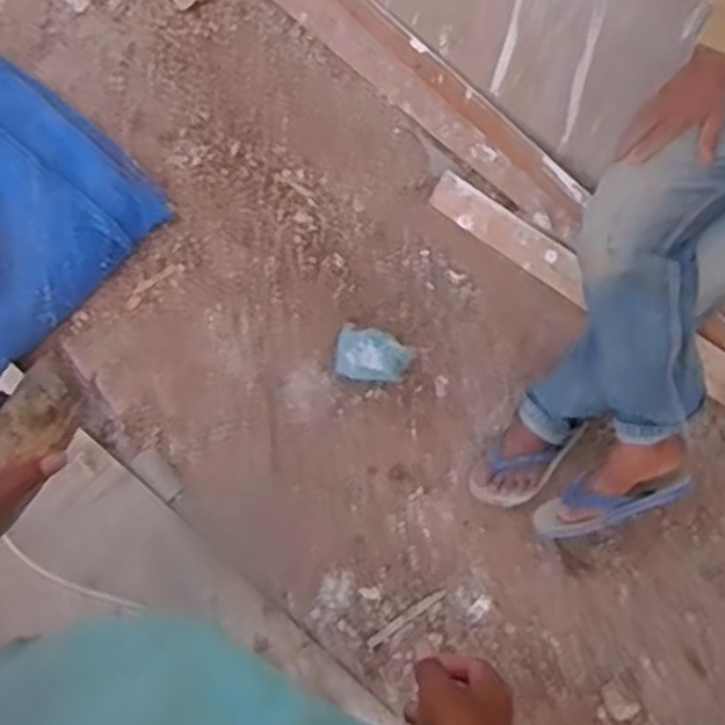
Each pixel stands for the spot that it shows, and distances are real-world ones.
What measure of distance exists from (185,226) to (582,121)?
0.869 metres

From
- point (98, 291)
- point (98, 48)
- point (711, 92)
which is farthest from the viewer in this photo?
point (98, 48)

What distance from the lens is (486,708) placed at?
617 millimetres

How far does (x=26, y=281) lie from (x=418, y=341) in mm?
791

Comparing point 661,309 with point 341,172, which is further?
point 341,172

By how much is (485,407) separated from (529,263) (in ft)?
1.154

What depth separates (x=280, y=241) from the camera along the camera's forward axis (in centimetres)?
189.8

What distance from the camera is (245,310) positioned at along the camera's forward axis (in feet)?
5.976

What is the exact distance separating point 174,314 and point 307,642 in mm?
718

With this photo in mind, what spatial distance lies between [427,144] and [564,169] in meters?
0.347

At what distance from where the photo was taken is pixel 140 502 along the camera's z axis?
1651 mm

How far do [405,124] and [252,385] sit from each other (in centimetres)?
76.0

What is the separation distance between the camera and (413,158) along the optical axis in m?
2.028

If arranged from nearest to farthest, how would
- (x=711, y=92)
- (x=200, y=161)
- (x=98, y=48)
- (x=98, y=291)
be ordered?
(x=711, y=92), (x=98, y=291), (x=200, y=161), (x=98, y=48)

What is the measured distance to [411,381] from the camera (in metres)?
1.694

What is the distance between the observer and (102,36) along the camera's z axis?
7.535 feet

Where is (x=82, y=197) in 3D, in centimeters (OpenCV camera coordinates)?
(-58.4, -34.6, 186.6)

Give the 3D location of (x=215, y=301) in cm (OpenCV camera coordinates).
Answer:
(-30.2, -12.7, 182.5)

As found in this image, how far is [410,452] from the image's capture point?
163.0 centimetres

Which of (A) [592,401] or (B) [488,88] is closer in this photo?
(A) [592,401]

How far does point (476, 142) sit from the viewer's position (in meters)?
1.989

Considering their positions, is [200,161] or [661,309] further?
[200,161]

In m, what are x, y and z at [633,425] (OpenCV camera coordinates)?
(0.420, 0.097, 1.347)
